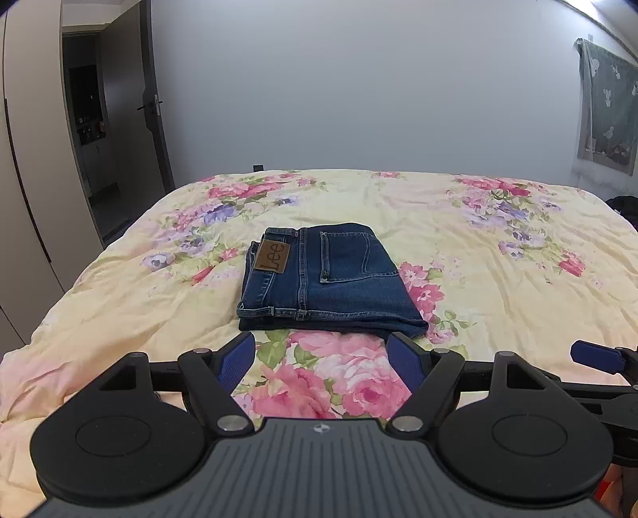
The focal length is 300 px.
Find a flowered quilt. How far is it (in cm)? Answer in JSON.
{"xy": [528, 268], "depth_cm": 51.5}
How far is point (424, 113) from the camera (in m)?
1.74
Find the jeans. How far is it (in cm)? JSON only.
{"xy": [339, 281], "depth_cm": 46.9}
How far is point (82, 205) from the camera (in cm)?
140.8
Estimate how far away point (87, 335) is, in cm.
37.9
